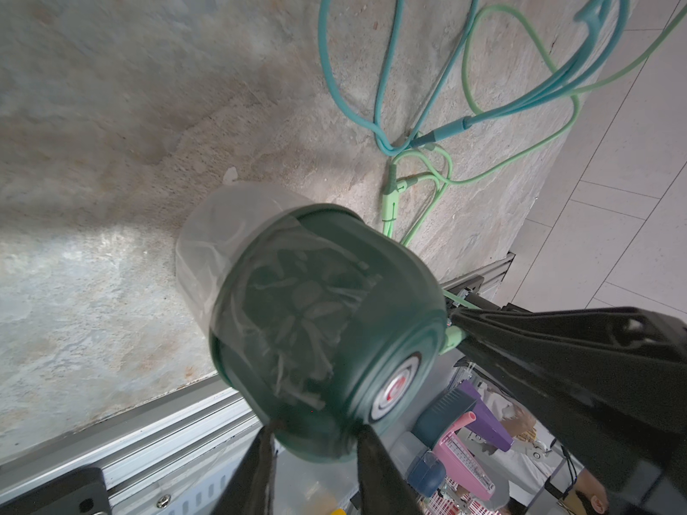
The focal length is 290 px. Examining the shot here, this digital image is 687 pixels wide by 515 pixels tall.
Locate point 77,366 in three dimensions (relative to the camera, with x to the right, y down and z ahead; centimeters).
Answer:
(-12.4, 4.7, 12.0)

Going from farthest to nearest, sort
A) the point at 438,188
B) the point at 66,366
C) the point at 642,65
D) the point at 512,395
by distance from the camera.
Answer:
the point at 642,65
the point at 438,188
the point at 512,395
the point at 66,366

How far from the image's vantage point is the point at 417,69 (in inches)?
8.22

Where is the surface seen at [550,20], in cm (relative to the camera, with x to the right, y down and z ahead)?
(20.9, -22.6, 32.8)

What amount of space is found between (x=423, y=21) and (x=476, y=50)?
83mm

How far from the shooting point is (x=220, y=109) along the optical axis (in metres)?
0.12

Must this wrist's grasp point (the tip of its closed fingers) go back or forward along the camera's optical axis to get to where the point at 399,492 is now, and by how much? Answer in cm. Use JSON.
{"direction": "back", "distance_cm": 3.0}

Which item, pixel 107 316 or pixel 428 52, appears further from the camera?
pixel 428 52

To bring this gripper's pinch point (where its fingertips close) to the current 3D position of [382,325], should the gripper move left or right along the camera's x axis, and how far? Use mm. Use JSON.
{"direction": "right", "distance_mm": 20}

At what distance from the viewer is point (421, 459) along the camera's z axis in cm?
65.3

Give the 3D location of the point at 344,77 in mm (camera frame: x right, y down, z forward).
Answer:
(-1, -94, 166)

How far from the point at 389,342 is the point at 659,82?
77.6cm

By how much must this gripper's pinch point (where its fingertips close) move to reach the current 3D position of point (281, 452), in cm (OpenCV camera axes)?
(-5.8, 13.9, 20.0)

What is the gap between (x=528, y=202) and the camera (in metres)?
0.62

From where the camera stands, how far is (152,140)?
109 mm

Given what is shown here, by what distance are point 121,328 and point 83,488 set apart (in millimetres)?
89

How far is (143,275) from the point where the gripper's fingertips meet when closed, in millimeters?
103

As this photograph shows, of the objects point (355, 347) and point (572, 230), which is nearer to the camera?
point (355, 347)

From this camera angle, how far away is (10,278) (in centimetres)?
9.2

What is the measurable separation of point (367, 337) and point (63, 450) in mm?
172

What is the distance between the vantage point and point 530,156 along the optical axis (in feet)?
1.60

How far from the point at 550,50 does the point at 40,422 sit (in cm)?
53.1

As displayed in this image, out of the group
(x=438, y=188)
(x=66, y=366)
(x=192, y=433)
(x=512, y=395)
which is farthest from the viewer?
(x=438, y=188)

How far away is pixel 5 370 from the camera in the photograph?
0.10 metres

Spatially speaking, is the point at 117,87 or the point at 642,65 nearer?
the point at 117,87

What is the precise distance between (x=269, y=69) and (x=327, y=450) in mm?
146

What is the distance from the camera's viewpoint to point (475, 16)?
9.03 inches
